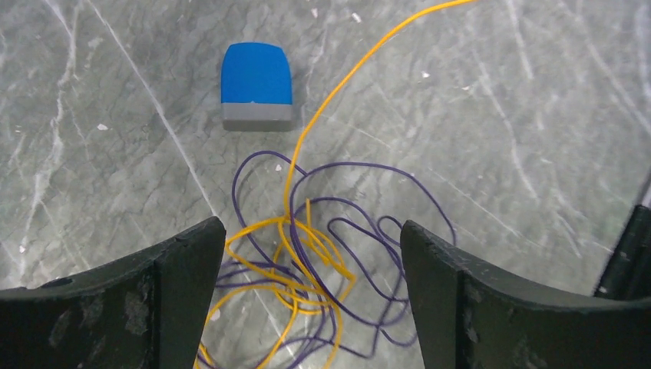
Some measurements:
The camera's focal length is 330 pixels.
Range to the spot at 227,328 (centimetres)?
roughly 19.8 centimetres
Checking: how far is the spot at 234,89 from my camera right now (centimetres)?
roughly 19.8 centimetres
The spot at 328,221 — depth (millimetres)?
roughly 221 millimetres
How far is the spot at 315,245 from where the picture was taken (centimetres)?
roughly 21.7 centimetres
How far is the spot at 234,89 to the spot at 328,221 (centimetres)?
roughly 10.1 centimetres
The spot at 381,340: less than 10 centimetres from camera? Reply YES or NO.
NO
